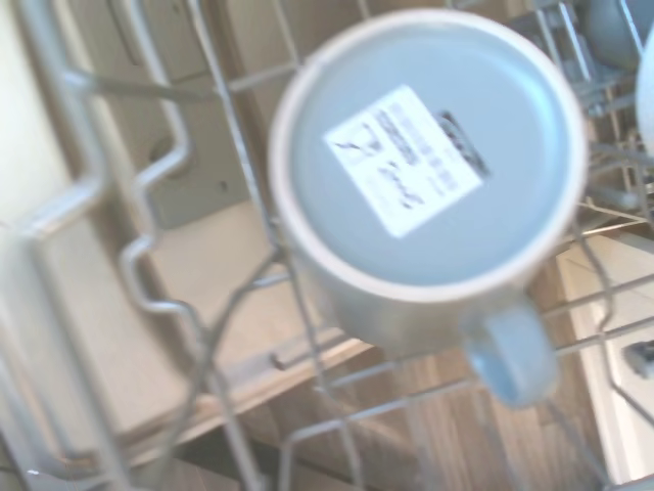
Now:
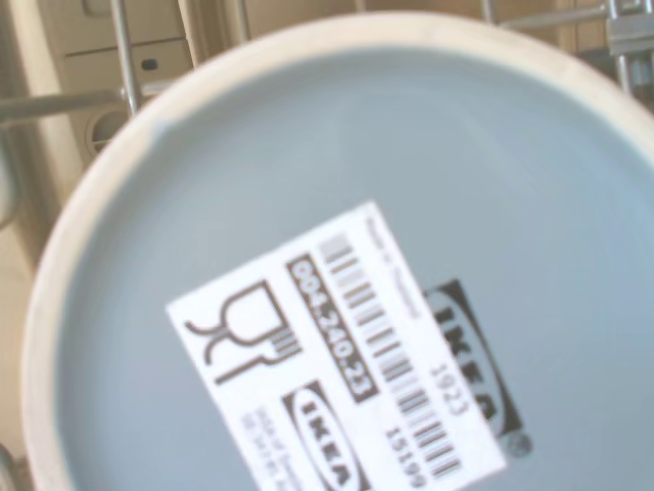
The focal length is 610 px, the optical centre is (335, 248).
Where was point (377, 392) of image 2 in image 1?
[419, 161]
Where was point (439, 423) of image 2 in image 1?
[447, 170]
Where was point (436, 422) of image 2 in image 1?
[446, 170]
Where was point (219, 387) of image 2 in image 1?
[351, 168]
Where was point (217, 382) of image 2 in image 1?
[350, 166]
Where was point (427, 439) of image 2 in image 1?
[443, 177]
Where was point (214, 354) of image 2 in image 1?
[347, 154]
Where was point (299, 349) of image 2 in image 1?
[383, 148]
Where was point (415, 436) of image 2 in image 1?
[438, 177]
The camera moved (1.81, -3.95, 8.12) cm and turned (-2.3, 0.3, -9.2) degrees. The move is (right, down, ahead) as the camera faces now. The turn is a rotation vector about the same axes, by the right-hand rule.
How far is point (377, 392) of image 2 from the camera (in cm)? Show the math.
Match in image 1: (419, 161)
Lens distortion: small
With the camera's turn undone = (419, 161) rotated by (2.3, -0.3, 9.2) degrees = (431, 150)
Parallax in y = 150 - 392 = -242 px
Pixels from centre = 150 - 248 = -98 px
Depth = (focal length * move down - pixels from centre * move ahead) / parallax = (610 * (-3.95) - (-98) * 8.12) / (-242) = (-2409.5 - (-795.76)) / (-242) = -1613.74 / (-242) = 6.7 cm
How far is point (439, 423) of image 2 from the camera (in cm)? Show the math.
Match in image 1: (447, 170)
Lens distortion: small
With the camera's turn undone = (447, 170) rotated by (2.3, -0.3, 9.2) degrees = (457, 164)
Parallax in y = 164 - 423 = -259 px
Pixels from centre = 164 - 248 = -84 px
Depth = (focal length * move down - pixels from centre * move ahead) / parallax = (610 * (-3.95) - (-84) * 8.12) / (-259) = (-2409.5 - (-682.08)) / (-259) = -1727.42 / (-259) = 6.7 cm
